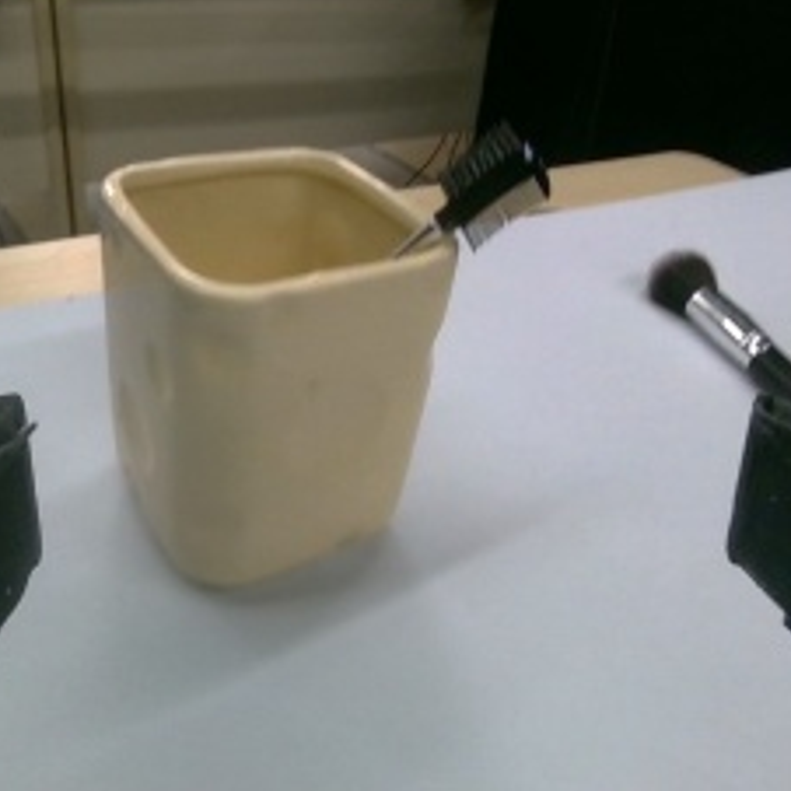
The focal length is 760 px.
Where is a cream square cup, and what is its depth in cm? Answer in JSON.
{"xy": [271, 379], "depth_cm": 18.3}
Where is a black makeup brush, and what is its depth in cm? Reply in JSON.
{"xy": [726, 334], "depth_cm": 36.8}
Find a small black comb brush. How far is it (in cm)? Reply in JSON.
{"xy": [484, 180], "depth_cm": 18.8}
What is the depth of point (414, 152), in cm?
203.8
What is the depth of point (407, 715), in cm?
20.7
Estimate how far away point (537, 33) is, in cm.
134.3
